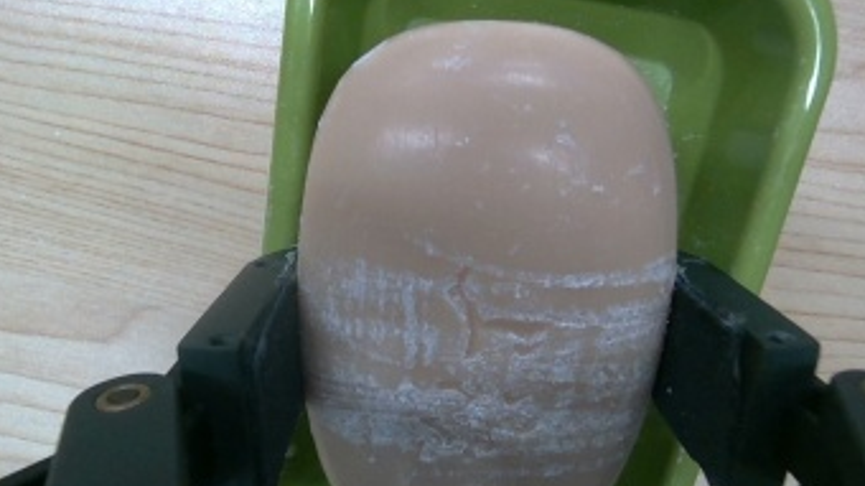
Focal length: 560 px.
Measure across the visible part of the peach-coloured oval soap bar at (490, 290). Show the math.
Actual span ≈ 4.6 cm
Endpoints: (301, 290), (670, 290)
Apparent span = 670 - 301 = 369 px
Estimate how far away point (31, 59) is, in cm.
12.5
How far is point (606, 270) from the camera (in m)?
0.063
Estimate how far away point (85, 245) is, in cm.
13.6
